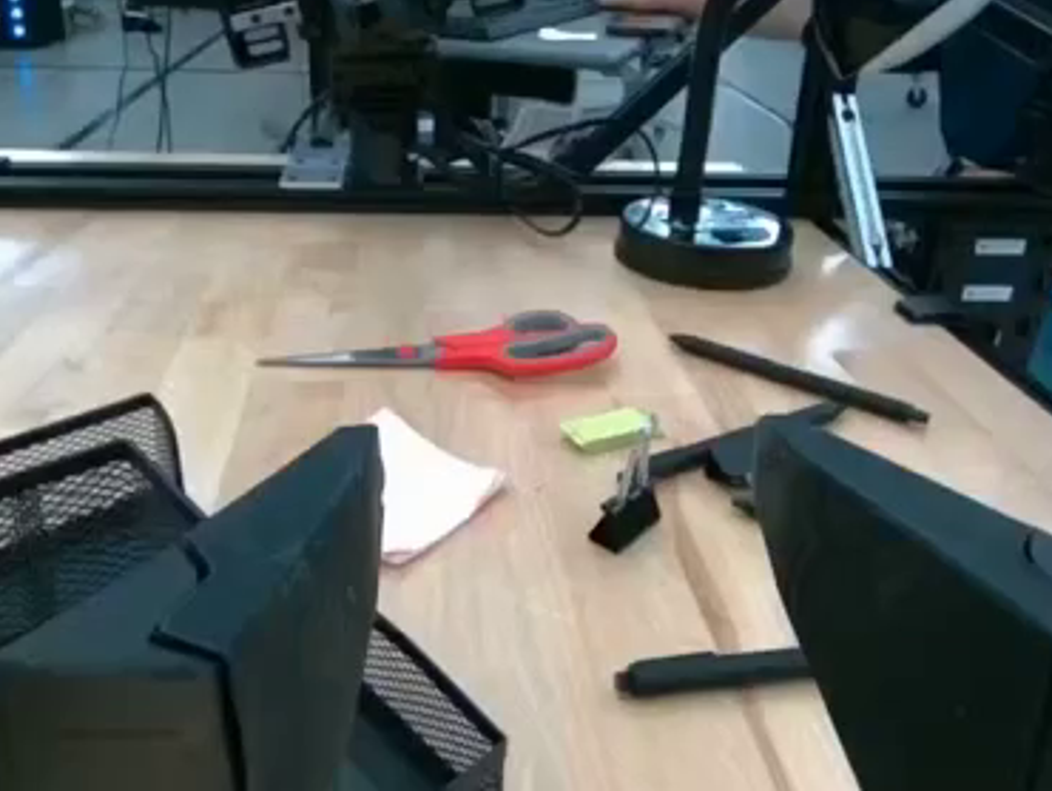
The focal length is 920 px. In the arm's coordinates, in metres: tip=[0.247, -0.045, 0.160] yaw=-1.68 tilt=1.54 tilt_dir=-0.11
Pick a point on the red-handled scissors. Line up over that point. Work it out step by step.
Red-handled scissors: pixel (541, 345)
Going straight down, the gripper lands: below the picture
Error right in the picture ≈ 0.030 m
Error up in the picture ≈ 0.365 m
Picture right, in the arm's axes = (cos(yaw), sin(yaw)) = (cos(-1.68), sin(-1.68)) = (-0.109, -0.994)
Picture up, in the arm's axes = (-sin(yaw), cos(yaw)) = (0.994, -0.109)
Move = error right × picture right + error up × picture up = 0.030 × (-0.109, -0.994) + 0.365 × (0.994, -0.109) = (0.360, -0.070) m
Target = tip + move = (0.247, -0.045) + (0.360, -0.070) = (0.607, -0.115) m
Length of the move = √(0.360² + (-0.070)²) = 0.367 m
Already lined up (within 0.02 m)? 0.367 ≥ 0.02, so no
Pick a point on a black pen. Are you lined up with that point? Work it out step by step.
Black pen: pixel (814, 382)
Going straight down, the gripper lands: below the picture
Error right in the picture ≈ 0.176 m
Error up in the picture ≈ 0.344 m
Picture right, in the arm's axes = (cos(yaw), sin(yaw)) = (cos(-1.68), sin(-1.68)) = (-0.109, -0.994)
Picture up, in the arm's axes = (-sin(yaw), cos(yaw)) = (0.994, -0.109)
Move = error right × picture right + error up × picture up = 0.176 × (-0.109, -0.994) + 0.344 × (0.994, -0.109) = (0.323, -0.212) m
Target = tip + move = (0.247, -0.045) + (0.323, -0.212) = (0.570, -0.257) m
Length of the move = √(0.323² + (-0.212)²) = 0.386 m
Lined up (within 0.02 m)? 0.386 ≥ 0.02, so no
